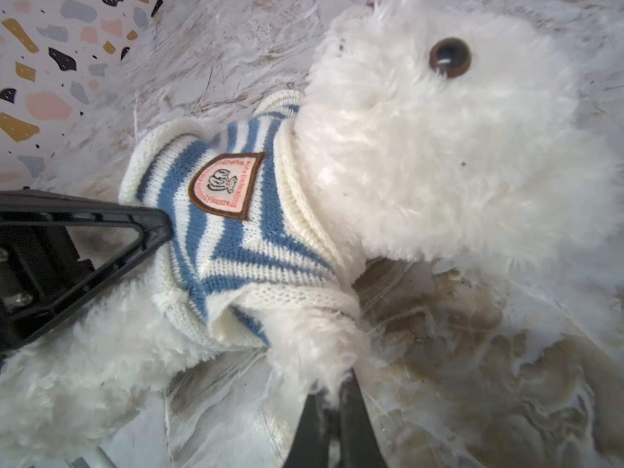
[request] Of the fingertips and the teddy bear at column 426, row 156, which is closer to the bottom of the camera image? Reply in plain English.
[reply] The fingertips are nearer the bottom of the camera image than the teddy bear at column 426, row 156.
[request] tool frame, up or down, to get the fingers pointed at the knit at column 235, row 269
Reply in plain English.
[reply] Move up.
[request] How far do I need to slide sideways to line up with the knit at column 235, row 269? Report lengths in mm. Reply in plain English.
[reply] That's 38 mm left.
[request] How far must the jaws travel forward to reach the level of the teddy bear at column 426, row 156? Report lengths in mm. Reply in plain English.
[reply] 38 mm.
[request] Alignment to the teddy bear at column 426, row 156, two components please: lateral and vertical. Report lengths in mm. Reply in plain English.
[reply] Shift 36 mm right and 64 mm up.
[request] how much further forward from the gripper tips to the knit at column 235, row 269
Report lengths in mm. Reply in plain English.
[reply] 28 mm forward.
